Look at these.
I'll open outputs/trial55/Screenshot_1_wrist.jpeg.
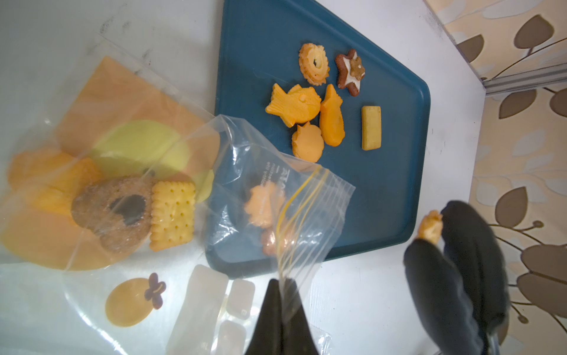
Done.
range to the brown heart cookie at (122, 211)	13.8 centimeters.
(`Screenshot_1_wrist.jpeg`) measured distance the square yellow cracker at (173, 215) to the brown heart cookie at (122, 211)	3.2 centimeters.
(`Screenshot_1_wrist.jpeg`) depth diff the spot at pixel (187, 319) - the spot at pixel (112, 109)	4.1 centimeters.
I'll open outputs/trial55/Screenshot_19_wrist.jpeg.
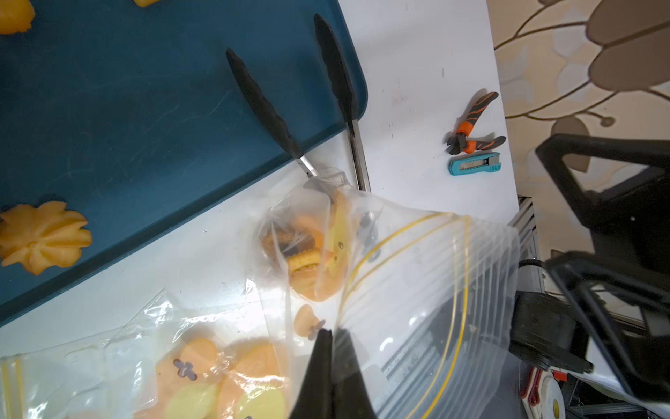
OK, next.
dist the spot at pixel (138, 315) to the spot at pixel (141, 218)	7.1 centimeters.
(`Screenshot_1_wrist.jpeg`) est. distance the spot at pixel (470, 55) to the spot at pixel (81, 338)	80.9 centimeters.
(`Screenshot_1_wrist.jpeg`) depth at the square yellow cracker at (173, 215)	15.1 centimeters.
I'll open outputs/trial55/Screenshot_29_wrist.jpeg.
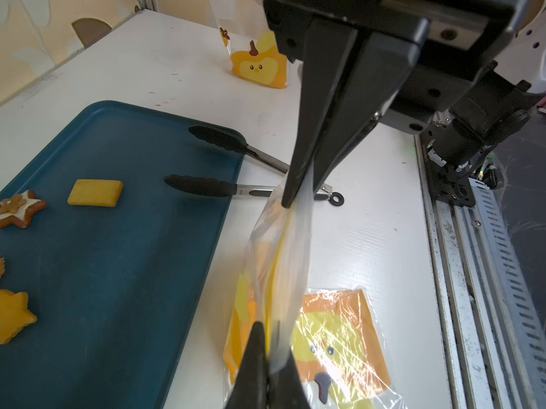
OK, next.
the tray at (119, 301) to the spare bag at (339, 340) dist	23.9 centimeters.
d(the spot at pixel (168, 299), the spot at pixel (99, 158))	22.2 centimeters.
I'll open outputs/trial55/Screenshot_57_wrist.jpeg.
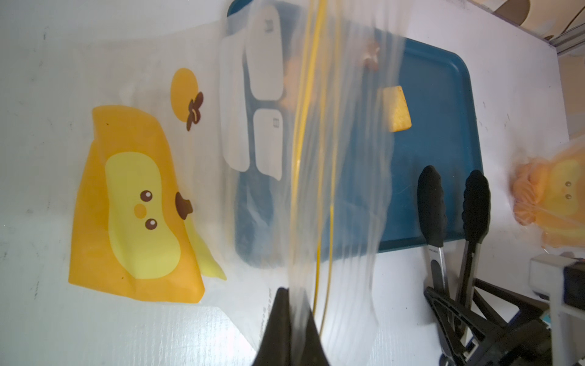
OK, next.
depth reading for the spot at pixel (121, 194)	15.3 centimeters.
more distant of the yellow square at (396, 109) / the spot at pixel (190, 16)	The yellow square at (396, 109).
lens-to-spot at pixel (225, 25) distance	21.0 centimeters.
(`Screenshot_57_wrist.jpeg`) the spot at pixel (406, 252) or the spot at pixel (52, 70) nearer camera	The spot at pixel (52, 70).
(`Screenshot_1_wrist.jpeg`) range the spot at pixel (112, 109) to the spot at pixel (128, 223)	7.4 centimeters.
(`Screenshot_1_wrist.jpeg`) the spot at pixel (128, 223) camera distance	14.1 centimeters.
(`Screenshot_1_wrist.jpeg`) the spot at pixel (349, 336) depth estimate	31.2 centimeters.
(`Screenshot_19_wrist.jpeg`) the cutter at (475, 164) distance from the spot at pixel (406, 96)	18.0 centimeters.
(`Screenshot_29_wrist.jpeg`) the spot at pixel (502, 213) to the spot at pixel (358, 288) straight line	30.0 centimeters.
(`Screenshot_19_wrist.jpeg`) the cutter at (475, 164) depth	40.0 centimeters.
